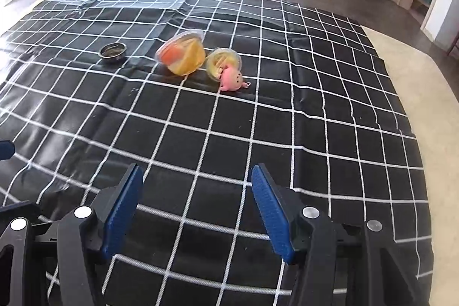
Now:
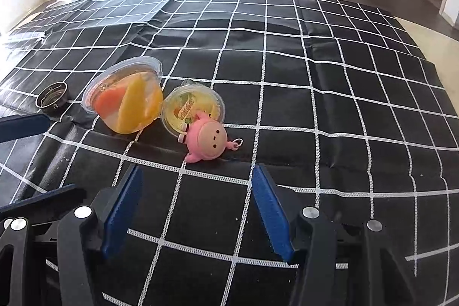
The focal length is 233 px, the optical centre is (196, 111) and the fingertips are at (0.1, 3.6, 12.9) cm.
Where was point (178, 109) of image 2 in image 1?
[216, 61]
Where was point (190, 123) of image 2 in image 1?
[223, 70]
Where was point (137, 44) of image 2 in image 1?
[172, 24]
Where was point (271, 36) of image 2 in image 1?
[265, 30]
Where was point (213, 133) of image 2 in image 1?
[236, 75]
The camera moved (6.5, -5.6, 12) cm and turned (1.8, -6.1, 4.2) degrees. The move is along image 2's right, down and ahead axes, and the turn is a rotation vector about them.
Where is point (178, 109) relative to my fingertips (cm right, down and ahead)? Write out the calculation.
Match in image 1: (216, 61)
Lens distortion: small
Without the rotation = (216, 61) rotated by (-1.8, 6.1, -4.2) degrees = (238, 66)
Disparity in x = 238 − 178 = 60 px
Pixels from centre = 238 − 196 = 42 px
Depth = (focal length × move right − pixels from centre × move ahead) ÷ disparity = (233 × 6.5 − 42 × 12) ÷ 60 = (1514.5 − 504) ÷ 60 = 1010.5 ÷ 60 = 16.8 cm
Right of the camera = (x − centre x) × depth ÷ focal length = (178 − 196) × 16.8 ÷ 233 = -1.3 cm
Down from the camera = (y − centre y) × depth ÷ focal length = (109 − 111) × 16.8 ÷ 233 = -0.1 cm
From the fingertips = (right, down, depth) − fingertips = (-1.3, -0.1, 16.8) − (0.1, 3.6, 12.9) = (-1.4, -3.7, 3.9) cm
Would closing now pinch that exact spot? no
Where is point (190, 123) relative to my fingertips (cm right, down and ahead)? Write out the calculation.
Match in image 1: (223, 70)
Lens distortion: small
Without the rotation = (223, 70) rotated by (-1.8, 6.1, -4.2) degrees = (245, 74)
Disparity in x = 245 − 190 = 55 px
Pixels from centre = 245 − 196 = 49 px
Depth = (focal length × move right − pixels from centre × move ahead) ÷ disparity = (233 × 6.5 − 49 × 12) ÷ 55 = (1514.5 − 588) ÷ 55 = 926.5 ÷ 55 = 16.8 cm
Right of the camera = (x − centre x) × depth ÷ focal length = (190 − 196) × 16.8 ÷ 233 = -0.4 cm
Down from the camera = (y − centre y) × depth ÷ focal length = (123 − 111) × 16.8 ÷ 233 = 0.9 cm
From the fingertips = (right, down, depth) − fingertips = (-0.4, 0.9, 16.8) − (0.1, 3.6, 12.9) = (-0.5, -2.7, 3.9) cm
Would closing now pinch that exact spot? no
